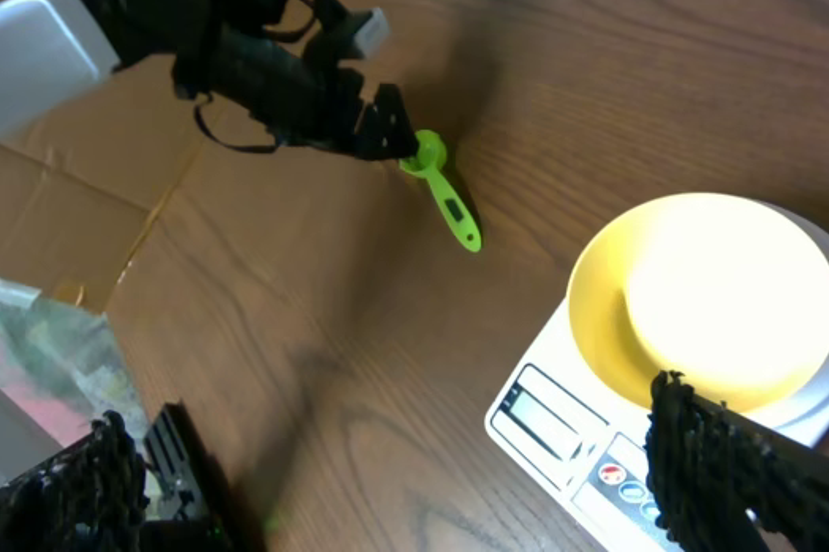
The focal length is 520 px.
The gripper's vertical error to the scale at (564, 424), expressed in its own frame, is 16cm down.
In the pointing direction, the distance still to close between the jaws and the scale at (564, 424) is 19cm.
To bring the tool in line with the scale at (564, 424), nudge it right.
